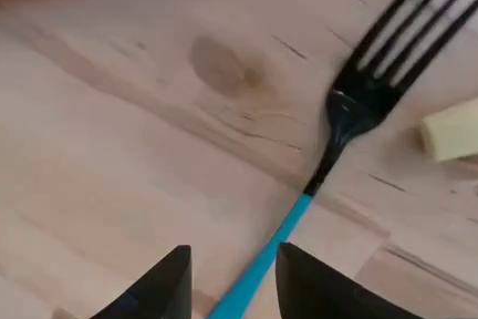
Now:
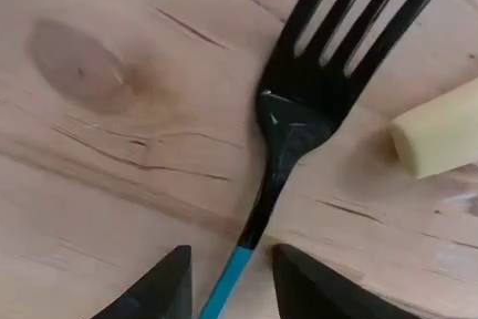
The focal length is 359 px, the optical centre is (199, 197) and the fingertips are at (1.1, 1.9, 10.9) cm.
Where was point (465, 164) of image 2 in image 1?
[476, 153]
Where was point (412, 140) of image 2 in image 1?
[433, 131]
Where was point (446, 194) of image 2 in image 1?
[461, 179]
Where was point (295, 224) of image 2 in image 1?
[343, 187]
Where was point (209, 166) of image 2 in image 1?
[290, 138]
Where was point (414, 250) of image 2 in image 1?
[433, 220]
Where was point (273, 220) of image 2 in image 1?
[328, 182]
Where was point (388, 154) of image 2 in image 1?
[418, 144]
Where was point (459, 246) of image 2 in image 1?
[470, 221]
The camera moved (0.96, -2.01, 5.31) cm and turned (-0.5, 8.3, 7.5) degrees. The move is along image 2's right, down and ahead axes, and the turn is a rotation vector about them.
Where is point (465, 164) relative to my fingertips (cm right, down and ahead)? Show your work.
In image 1: (476, 153)
Lens distortion: small
Without the rotation = (476, 153) rotated by (0.5, -8.3, -7.5) degrees = (394, 125)
Disparity in x = 394 − 465 = -71 px
Pixels from centre = 394 − 199 = 195 px
Depth = (focal length × move right − pixels from centre × move ahead) ÷ disparity = (359 × 0.96 − 195 × 5.31) ÷ (-71) = (344.64 − 1035.45) ÷ (-71) = -690.81 ÷ (-71) = 9.7 cm
Right of the camera = (x − centre x) × depth ÷ focal length = (465 − 199) × 9.7 ÷ 359 = 7.2 cm
Down from the camera = (y − centre y) × depth ÷ focal length = (164 − 197) × 9.7 ÷ 359 = -0.9 cm
Offset = (right, down, depth) − fingertips = (7.2, -0.9, 9.7) − (1.1, 1.9, 10.9) = (6.1, -2.8, -1.2) cm
If I closed now, would that point be between the fingertips? no
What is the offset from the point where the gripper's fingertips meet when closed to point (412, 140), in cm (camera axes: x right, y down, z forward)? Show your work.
In image 1: (433, 131)
Lens distortion: small
Without the rotation = (433, 131) rotated by (0.5, -8.3, -7.5) degrees = (356, 108)
Disparity in x = 356 − 412 = -56 px
Pixels from centre = 356 − 199 = 157 px
Depth = (focal length × move right − pixels from centre × move ahead) ÷ disparity = (359 × 0.96 − 157 × 5.31) ÷ (-56) = (344.64 − 833.67) ÷ (-56) = -489.03 ÷ (-56) = 8.7 cm
Right of the camera = (x − centre x) × depth ÷ focal length = (412 − 199) × 8.7 ÷ 359 = 5.2 cm
Down from the camera = (y − centre y) × depth ÷ focal length = (140 − 197) × 8.7 ÷ 359 = -1.4 cm
Offset = (right, down, depth) − fingertips = (5.2, -1.4, 8.7) − (1.1, 1.9, 10.9) = (4.1, -3.3, -2.2) cm
If I closed now, would that point be between the fingertips? no
